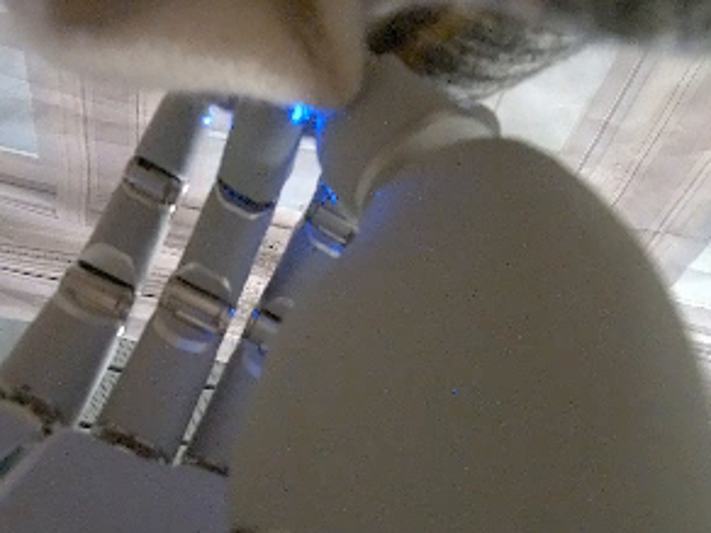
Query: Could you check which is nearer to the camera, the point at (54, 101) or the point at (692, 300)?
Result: the point at (54, 101)
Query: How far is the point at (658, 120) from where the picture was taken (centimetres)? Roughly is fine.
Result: 58 cm
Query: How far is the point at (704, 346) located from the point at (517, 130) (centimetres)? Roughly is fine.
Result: 38 cm
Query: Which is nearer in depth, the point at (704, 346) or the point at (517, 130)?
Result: the point at (517, 130)
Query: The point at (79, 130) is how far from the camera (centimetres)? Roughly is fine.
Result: 56 cm
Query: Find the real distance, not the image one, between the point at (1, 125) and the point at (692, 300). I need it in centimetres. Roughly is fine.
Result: 80 cm
